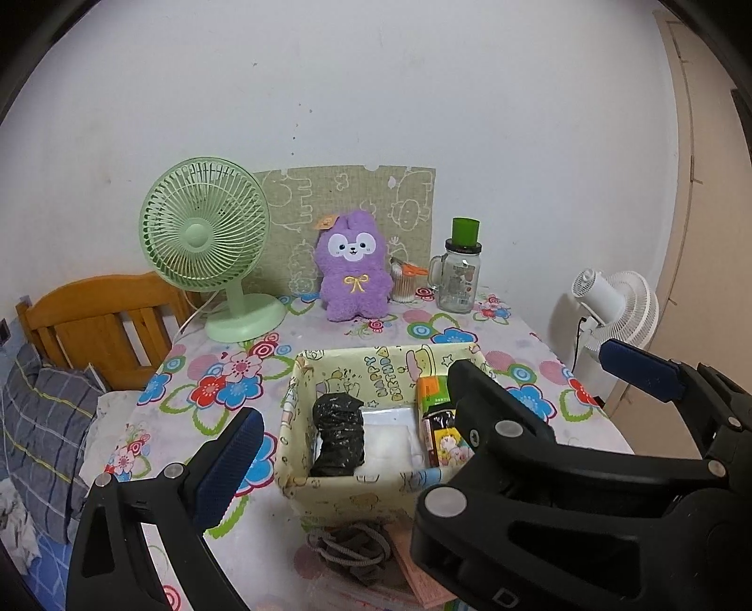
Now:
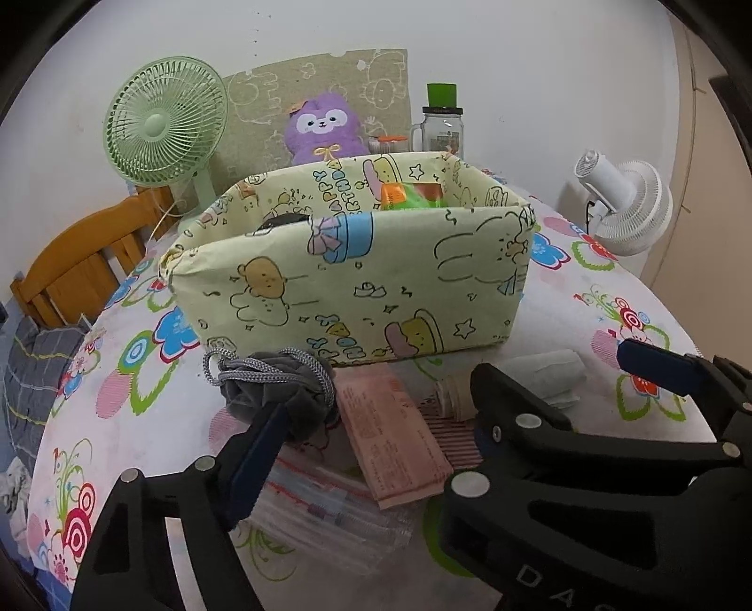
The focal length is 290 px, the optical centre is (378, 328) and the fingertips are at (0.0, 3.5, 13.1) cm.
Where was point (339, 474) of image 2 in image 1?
[394, 589]
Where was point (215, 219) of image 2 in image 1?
[294, 413]
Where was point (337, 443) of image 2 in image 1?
[390, 569]
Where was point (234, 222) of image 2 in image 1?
[302, 406]
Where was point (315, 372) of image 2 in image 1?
[382, 546]
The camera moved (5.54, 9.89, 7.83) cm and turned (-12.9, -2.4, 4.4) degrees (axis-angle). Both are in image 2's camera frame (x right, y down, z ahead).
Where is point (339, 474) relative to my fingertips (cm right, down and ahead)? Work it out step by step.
Same point in image 1: (394, 589)
Lens distortion: too large to triangulate
Depth ~ 12.0 cm
Right of the camera ~ -1.8 cm
Down from the camera ~ 6.7 cm
From the fingertips = (right, down, depth) - fingertips = (-1.8, 6.7, 12.0) - (0.0, 3.5, 13.1) = (-1.8, 3.2, -1.1) cm
Between the fingers? no
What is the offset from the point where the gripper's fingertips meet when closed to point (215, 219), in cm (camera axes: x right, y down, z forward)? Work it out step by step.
Same point in image 1: (294, 413)
Lens distortion: too large to triangulate
Depth ~ 17.0 cm
Right of the camera ~ -11.5 cm
Down from the camera ~ -7.6 cm
From the fingertips = (right, down, depth) - fingertips = (-11.5, -7.6, 17.0) - (0.0, 3.5, 13.1) = (-11.5, -11.1, 3.9) cm
Between the fingers? no
